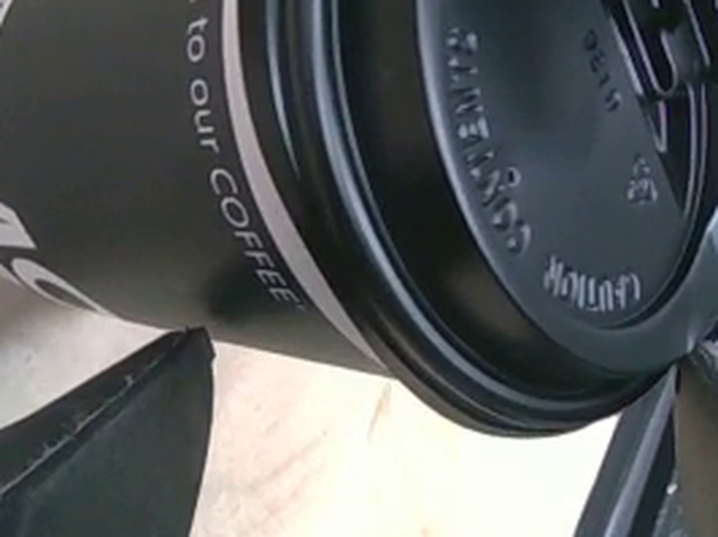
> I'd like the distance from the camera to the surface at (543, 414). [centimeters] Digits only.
11.8
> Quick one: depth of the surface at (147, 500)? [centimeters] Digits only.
12.7
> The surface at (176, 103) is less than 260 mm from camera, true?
Yes
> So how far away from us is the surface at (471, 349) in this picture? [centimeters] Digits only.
11.1
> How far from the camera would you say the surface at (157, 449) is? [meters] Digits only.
0.130
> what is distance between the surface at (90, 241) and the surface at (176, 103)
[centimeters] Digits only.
3.5
